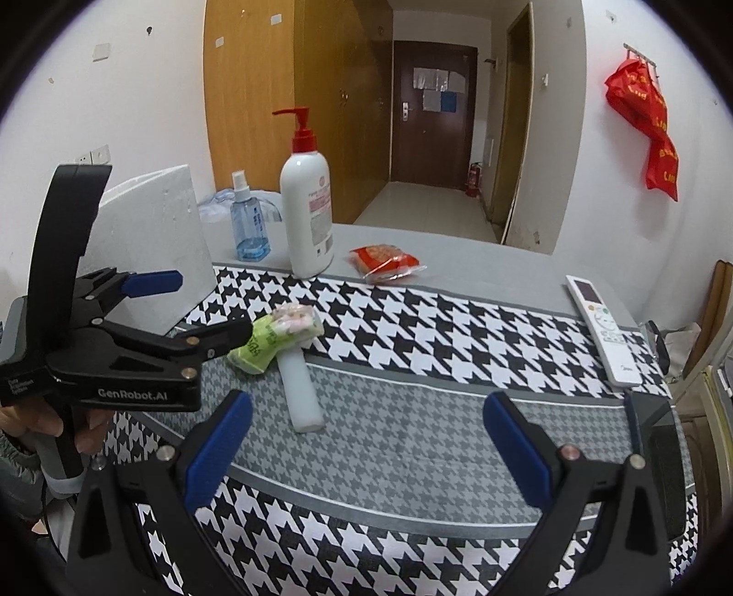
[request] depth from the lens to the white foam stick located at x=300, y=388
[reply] Approx. 20.1 cm
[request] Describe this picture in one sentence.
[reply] A hand holds a black gripper over a table with a houndstooth-patterned cover, where bottles, small packets and a remote control are laid out, with a hallway and a door in the background.
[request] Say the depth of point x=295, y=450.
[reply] Approx. 17.1 cm
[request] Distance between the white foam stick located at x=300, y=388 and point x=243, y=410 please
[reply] Approx. 10.3 cm
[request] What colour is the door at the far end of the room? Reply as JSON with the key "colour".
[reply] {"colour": "brown"}
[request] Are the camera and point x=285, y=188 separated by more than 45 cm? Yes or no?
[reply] No
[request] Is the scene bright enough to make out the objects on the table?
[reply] Yes, the room is evenly lit and the objects on the table are easy to see.
